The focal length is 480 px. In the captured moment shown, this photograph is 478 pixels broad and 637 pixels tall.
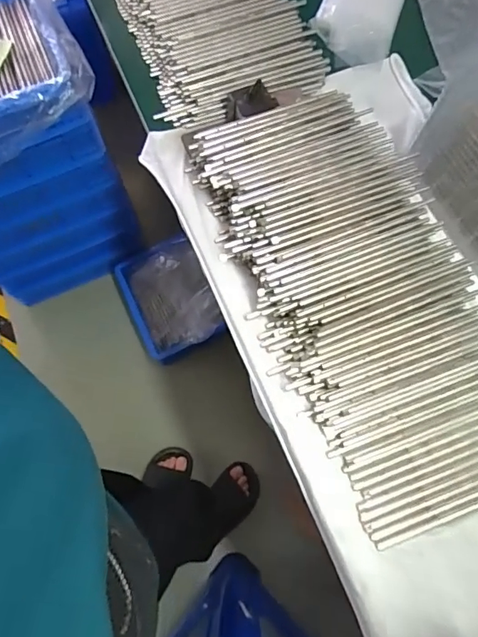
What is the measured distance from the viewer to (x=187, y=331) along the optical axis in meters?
1.25

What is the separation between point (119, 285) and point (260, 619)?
81.8 cm

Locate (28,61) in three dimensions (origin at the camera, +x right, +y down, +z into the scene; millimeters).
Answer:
(-379, -465, 804)

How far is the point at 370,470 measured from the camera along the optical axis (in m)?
0.55

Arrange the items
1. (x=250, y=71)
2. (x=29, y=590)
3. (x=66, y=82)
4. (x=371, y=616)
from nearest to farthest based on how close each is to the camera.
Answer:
(x=29, y=590), (x=371, y=616), (x=250, y=71), (x=66, y=82)

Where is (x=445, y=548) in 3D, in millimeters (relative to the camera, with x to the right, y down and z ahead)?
(215, 237, 531)

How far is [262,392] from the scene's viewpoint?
0.59m

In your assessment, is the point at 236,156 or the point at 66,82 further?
the point at 66,82

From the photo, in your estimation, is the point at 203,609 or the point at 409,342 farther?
the point at 203,609

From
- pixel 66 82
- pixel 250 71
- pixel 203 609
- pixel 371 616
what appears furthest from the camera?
pixel 203 609

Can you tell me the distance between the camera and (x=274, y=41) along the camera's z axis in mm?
697

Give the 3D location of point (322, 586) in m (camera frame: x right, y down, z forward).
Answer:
(0.181, 0.577, 1.111)

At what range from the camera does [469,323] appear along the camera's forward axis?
1.881 ft

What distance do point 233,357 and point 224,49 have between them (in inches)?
31.69

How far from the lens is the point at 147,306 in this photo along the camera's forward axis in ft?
4.18

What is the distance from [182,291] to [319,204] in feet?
2.38

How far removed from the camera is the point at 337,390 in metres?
0.56

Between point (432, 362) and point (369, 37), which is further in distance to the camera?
point (369, 37)

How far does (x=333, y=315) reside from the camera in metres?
0.57

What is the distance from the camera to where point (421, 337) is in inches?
22.32

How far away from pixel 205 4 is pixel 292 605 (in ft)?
3.91

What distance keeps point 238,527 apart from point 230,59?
102.8cm

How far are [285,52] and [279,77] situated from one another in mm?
40
